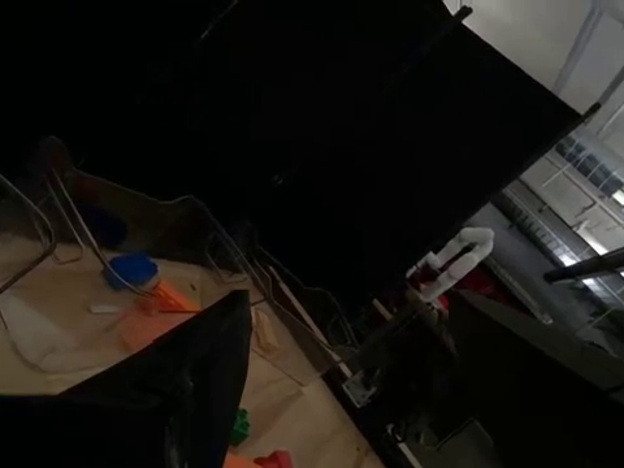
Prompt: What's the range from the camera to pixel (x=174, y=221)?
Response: 54.9 centimeters

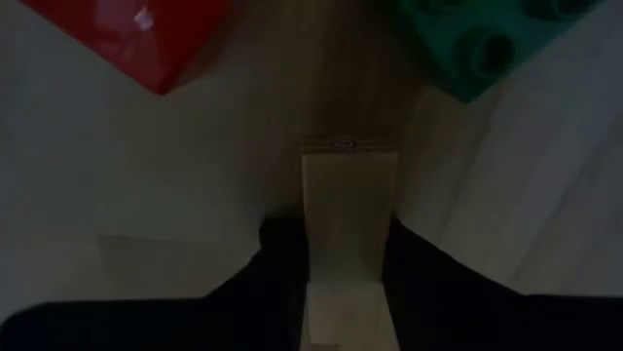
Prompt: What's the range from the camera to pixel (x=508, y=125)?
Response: 8.2 centimeters

